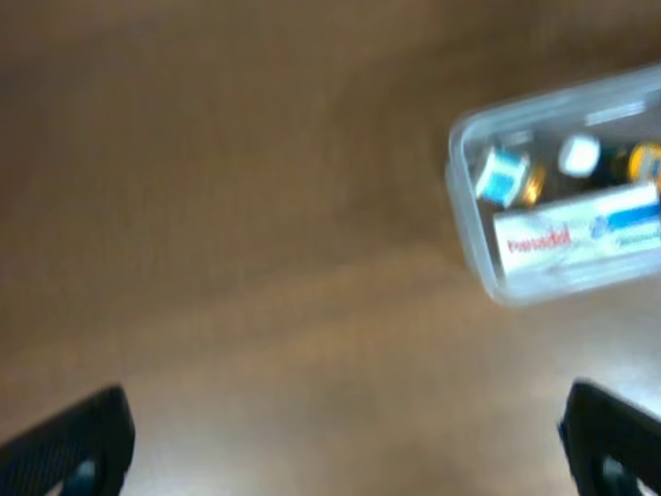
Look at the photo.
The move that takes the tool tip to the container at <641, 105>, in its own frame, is 0.258 m to the right, 0.013 m up and 0.343 m forward.
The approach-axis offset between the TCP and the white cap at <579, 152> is 0.294 m.
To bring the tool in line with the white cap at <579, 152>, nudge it right.
